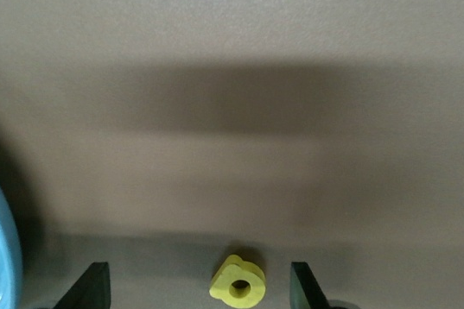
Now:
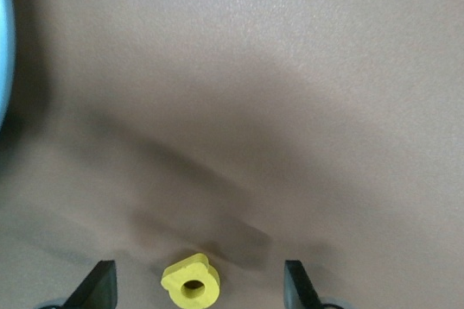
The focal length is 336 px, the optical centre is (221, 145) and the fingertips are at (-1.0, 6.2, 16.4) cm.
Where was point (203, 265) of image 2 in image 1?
[236, 266]
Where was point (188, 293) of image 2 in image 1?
[240, 294]
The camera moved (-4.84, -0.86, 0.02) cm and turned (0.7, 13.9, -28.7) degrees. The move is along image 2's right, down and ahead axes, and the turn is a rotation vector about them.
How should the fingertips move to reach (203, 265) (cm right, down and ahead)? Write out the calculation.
Same point in image 1: (236, 266)
Lens distortion: small
Without the rotation = (236, 266) rotated by (-0.7, -13.9, 28.7) degrees = (92, 247)
Shift in x = 92 - 203 = -111 px
Pixels from centre = 92 - 221 = -129 px
Depth = (focal length * move right - pixels from centre * move ahead) / shift = (336 * (-4.84) - (-129) * 0.02) / (-111) = (-1626.24 - (-2.58)) / (-111) = -1623.66 / (-111) = 14.6 cm
Right of the camera = (x - centre x) * depth / focal length = (203 - 221) * 14.6 / 336 = -0.8 cm
Down from the camera = (y - centre y) * depth / focal length = (265 - 145) * 14.6 / 336 = 5.2 cm
From the fingertips = (right, down, depth) - fingertips = (-0.8, 5.2, 14.6) - (-1.0, 6.2, 16.4) = (0.2, -1.0, -1.8) cm
If I closed now, would that point be between the fingertips? maybe
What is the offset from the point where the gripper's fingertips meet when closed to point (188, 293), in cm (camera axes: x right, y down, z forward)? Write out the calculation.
Same point in image 1: (240, 294)
Lens distortion: small
Without the rotation = (240, 294) rotated by (-0.7, -13.9, 28.7) degrees = (82, 275)
Shift in x = 82 - 188 = -106 px
Pixels from centre = 82 - 221 = -139 px
Depth = (focal length * move right - pixels from centre * move ahead) / shift = (336 * (-4.84) - (-139) * 0.02) / (-106) = (-1626.24 - (-2.78)) / (-106) = -1623.46 / (-106) = 15.3 cm
Right of the camera = (x - centre x) * depth / focal length = (188 - 221) * 15.3 / 336 = -1.5 cm
Down from the camera = (y - centre y) * depth / focal length = (293 - 145) * 15.3 / 336 = 6.7 cm
From the fingertips = (right, down, depth) - fingertips = (-1.5, 6.7, 15.3) - (-1.0, 6.2, 16.4) = (-0.5, 0.5, -1.1) cm
If I closed now, would that point be between the fingertips? yes
